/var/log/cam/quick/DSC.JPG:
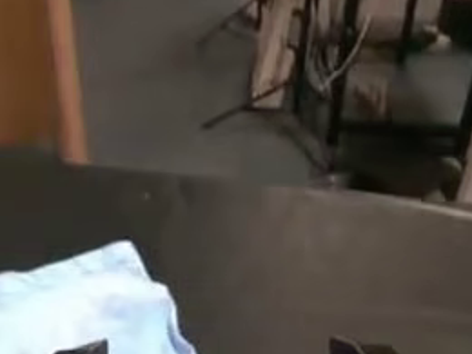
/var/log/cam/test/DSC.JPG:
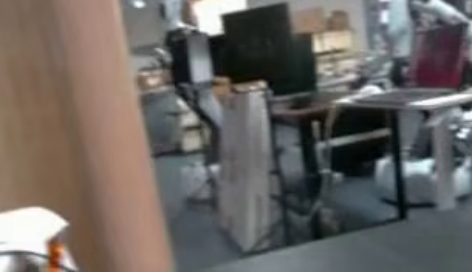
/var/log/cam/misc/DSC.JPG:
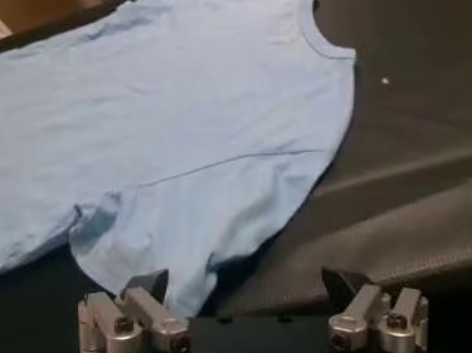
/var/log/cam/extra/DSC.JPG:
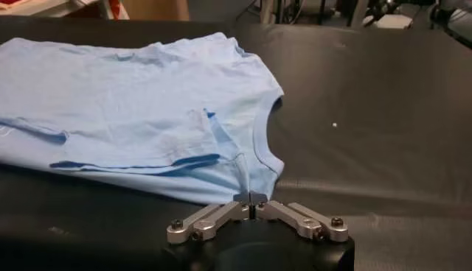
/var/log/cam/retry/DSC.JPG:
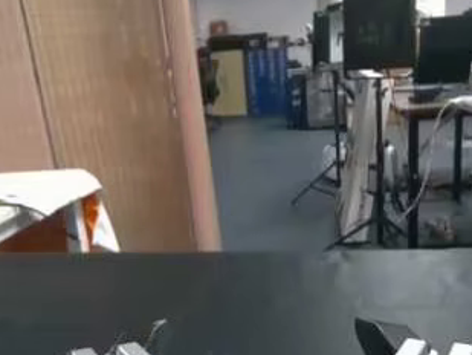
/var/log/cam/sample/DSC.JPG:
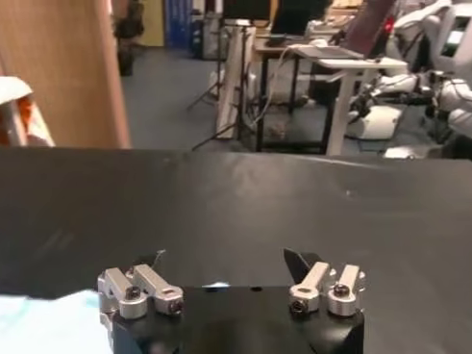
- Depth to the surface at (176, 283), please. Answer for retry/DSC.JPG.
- Approx. 594 millimetres.
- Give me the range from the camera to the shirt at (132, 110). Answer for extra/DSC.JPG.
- Approx. 318 millimetres.
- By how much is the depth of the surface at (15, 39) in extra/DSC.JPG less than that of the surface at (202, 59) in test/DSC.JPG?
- 2627 millimetres.
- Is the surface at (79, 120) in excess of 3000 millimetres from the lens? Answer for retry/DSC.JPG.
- Nope.
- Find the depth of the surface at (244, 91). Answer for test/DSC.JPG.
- Approx. 2611 millimetres.
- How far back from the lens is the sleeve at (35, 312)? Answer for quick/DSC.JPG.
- Approx. 355 millimetres.
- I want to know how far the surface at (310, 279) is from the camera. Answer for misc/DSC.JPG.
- Approx. 257 millimetres.
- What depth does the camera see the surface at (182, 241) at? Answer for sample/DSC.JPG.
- Approx. 354 millimetres.
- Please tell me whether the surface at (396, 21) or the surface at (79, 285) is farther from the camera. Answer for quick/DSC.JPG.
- The surface at (396, 21).
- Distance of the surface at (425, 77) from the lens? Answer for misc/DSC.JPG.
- Approx. 357 millimetres.
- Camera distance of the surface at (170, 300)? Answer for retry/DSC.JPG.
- Approx. 557 millimetres.
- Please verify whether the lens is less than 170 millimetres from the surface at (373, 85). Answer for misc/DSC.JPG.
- Nope.
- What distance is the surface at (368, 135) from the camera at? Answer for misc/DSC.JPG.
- Approx. 329 millimetres.
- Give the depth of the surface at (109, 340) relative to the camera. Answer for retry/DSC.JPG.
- Approx. 488 millimetres.
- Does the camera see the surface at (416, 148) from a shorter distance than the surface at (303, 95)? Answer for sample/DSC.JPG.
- Yep.
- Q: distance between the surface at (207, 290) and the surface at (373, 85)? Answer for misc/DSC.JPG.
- Approx. 231 millimetres.
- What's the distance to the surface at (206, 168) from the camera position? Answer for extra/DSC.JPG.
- Approx. 262 millimetres.
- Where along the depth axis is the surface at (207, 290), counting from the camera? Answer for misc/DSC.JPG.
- Approx. 262 millimetres.
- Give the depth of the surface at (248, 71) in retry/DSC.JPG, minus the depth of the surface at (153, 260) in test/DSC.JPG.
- 5080 millimetres.
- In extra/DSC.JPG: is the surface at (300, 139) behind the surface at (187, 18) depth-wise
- Nope.
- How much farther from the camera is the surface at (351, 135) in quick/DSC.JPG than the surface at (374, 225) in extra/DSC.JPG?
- 2191 millimetres.
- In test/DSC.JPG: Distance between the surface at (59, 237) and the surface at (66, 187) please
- Approx. 714 millimetres.
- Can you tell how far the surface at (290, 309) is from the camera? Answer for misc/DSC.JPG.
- Approx. 257 millimetres.
